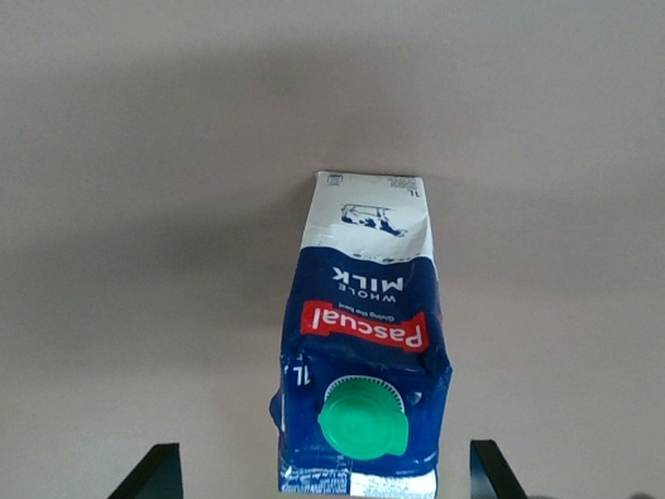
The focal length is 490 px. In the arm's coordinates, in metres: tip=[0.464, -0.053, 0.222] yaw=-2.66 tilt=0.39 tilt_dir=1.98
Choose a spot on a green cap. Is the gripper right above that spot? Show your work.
Green cap: pixel (362, 420)
Where the gripper would land: (331, 391)
Gap right in the picture: about 0.011 m
Gap up in the picture: about -0.008 m
Picture right, in the arm's axes = (cos(yaw), sin(yaw)) = (cos(-2.66), sin(-2.66)) = (-0.886, -0.463)
Picture up, in the arm's axes = (-sin(yaw), cos(yaw)) = (0.463, -0.886)
Move = gap right * picture right + gap up * picture up = 0.011 * (-0.886, -0.463) + (-0.008) * (0.463, -0.886) = (-0.013, 0.002) m
New position = tip + move = (0.464, -0.053) + (-0.013, 0.002) = (0.451, -0.051) m
Length of the move = sqrt((-0.013)^2 + 0.002^2) = 0.013 m
Lined up (within 0.02 m)? 0.013 < 0.02, so yes
